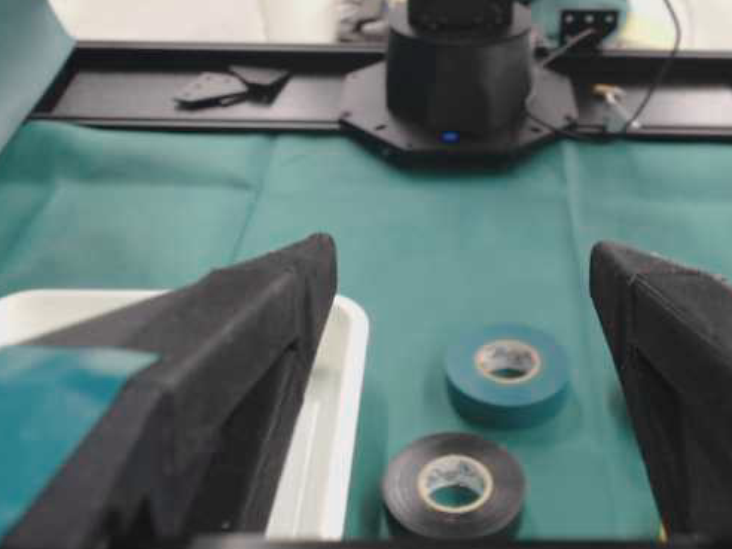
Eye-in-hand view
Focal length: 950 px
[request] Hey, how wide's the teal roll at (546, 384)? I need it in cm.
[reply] I'd put it at 7.1 cm.
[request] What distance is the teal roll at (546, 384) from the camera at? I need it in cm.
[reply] Approximately 53.8 cm.
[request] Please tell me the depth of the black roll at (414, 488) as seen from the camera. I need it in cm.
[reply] Roughly 47.2 cm.
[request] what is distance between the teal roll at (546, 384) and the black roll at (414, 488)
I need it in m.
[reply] It's about 0.106 m.
